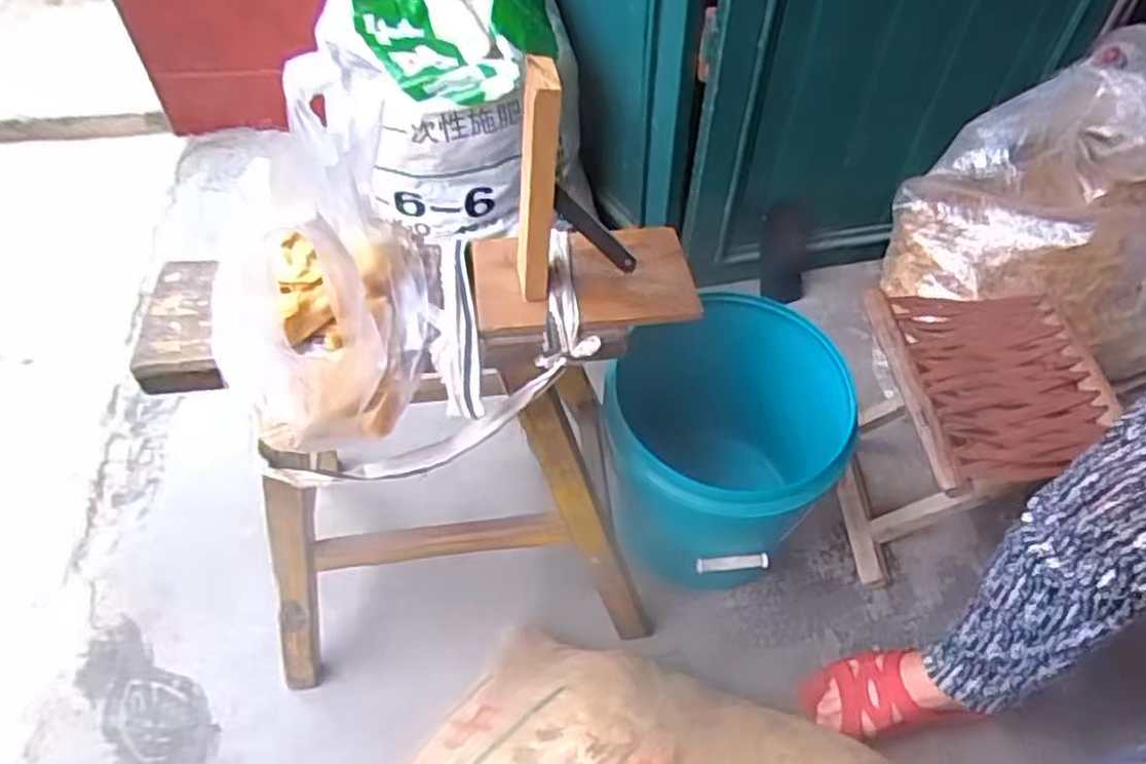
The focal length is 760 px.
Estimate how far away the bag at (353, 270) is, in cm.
56.2
